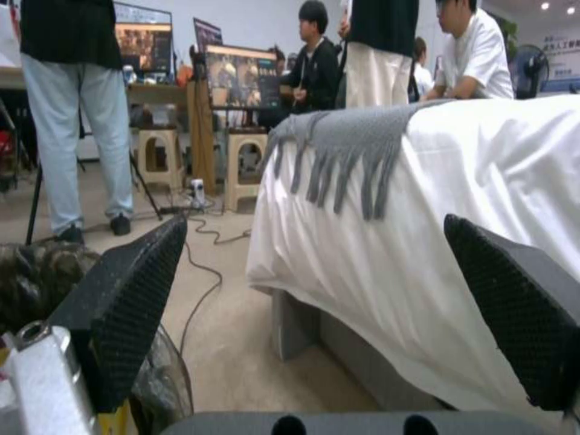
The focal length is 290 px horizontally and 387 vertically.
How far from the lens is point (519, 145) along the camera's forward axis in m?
0.323

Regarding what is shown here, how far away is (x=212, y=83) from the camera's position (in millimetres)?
1967

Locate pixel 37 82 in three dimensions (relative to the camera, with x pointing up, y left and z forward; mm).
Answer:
(469, 1192, 1377)

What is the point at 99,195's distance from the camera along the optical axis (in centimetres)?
234.8

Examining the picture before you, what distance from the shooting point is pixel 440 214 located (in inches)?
14.80

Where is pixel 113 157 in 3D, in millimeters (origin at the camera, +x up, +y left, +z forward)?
(240, 977, 1607)

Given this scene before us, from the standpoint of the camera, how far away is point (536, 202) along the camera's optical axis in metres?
0.303

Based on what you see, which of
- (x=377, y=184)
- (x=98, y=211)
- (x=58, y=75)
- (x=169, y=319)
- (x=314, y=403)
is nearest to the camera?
(x=377, y=184)

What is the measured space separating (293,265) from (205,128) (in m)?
1.987

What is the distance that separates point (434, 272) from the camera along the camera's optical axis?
0.381m

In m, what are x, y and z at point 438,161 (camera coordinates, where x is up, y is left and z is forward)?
(0.054, -0.194, 0.389)

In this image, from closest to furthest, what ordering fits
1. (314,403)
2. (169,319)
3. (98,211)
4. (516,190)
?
(516,190), (314,403), (169,319), (98,211)

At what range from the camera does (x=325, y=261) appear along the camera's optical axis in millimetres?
543

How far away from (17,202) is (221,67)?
1.691 m

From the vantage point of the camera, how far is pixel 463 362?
0.356 metres

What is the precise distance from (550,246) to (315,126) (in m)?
0.395

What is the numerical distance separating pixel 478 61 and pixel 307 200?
1.416 meters

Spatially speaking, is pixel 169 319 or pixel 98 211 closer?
pixel 169 319

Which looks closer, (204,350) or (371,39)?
(204,350)

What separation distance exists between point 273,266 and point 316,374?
11.28 inches

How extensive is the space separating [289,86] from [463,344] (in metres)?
2.439

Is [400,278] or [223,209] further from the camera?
[223,209]

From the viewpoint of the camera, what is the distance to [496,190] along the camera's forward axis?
0.333 metres
